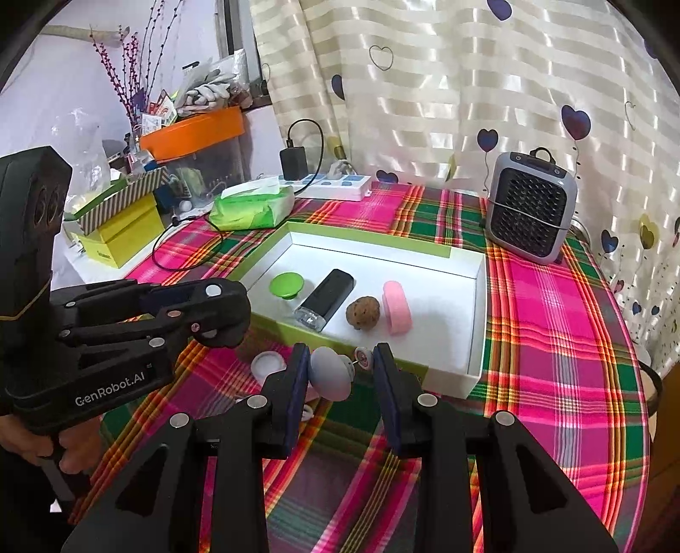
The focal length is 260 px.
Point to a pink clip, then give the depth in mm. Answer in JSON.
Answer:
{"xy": [396, 312], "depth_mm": 214}

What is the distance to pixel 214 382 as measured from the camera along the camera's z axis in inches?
7.83

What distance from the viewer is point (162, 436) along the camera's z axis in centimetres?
5.3

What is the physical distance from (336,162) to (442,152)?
0.209m

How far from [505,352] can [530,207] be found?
185 millimetres

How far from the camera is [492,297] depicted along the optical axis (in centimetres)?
24.4

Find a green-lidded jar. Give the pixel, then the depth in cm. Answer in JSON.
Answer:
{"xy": [285, 283], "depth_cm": 24.3}

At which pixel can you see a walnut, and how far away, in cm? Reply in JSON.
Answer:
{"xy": [363, 312], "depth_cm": 21.5}

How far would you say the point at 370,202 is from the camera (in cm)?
44.4

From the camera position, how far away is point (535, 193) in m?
0.234

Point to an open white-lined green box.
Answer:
[477, 323]

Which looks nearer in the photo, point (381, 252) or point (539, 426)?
point (539, 426)

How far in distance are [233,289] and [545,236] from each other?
34.0 centimetres

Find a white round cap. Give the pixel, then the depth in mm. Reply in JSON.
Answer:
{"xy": [267, 365], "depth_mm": 191}

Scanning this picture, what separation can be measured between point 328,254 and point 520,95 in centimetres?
42.8

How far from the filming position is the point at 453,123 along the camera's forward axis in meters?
0.374

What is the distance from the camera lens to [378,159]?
484 millimetres

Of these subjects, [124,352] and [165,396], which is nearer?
[124,352]

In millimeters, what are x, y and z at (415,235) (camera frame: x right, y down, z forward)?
(106, -69, 347)

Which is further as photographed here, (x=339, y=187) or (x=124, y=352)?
(x=339, y=187)

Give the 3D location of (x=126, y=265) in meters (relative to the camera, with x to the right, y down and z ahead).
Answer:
(-0.414, -0.038, 0.385)

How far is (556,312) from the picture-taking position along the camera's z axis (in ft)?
0.702
